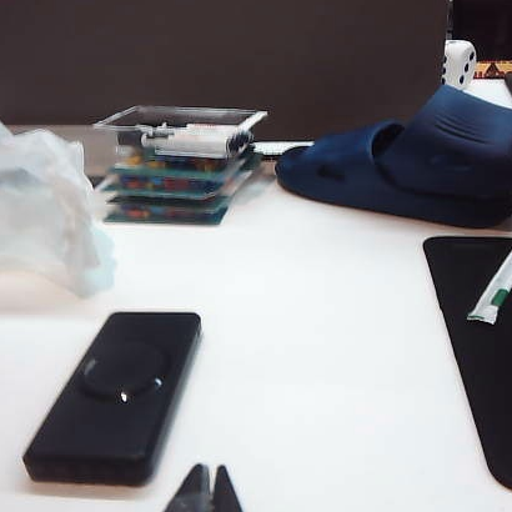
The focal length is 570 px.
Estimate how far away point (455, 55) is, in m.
1.049
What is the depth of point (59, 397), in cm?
33.5
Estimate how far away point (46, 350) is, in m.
0.405
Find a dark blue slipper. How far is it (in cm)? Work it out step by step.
Pixel: (467, 145)
Opposite edges: (467, 196), (496, 105)
Apparent span = √((496 − 467)² + (196 − 105)²) = 96 px
True span ≈ 9.6 cm
Depth = focal length × true span ÷ apparent span = 570 × 9.6 ÷ 96 = 57.0 cm
